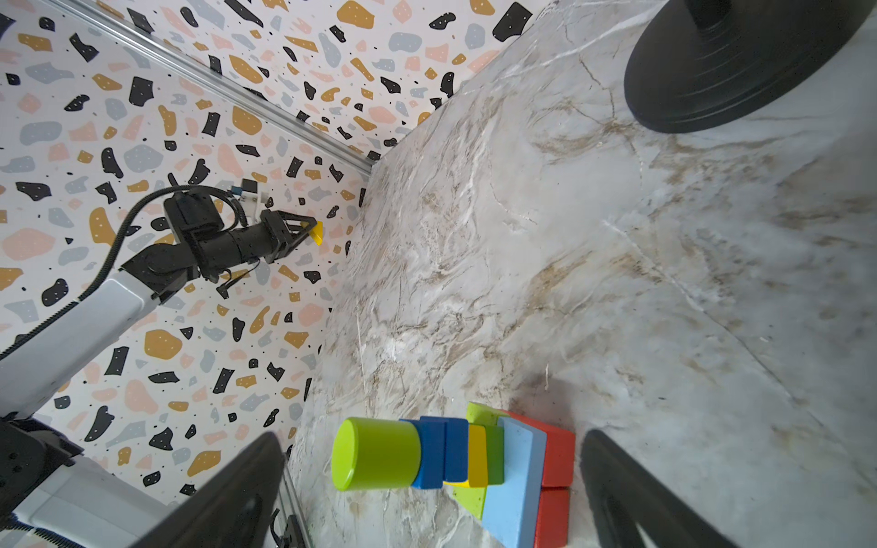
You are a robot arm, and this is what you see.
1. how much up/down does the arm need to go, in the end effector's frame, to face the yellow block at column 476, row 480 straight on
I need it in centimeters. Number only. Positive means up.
-8.8
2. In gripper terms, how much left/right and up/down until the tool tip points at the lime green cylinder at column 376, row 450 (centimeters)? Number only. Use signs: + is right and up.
(-2.5, -5.0)
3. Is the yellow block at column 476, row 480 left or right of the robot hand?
right
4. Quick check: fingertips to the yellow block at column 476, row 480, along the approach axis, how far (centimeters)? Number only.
4.3
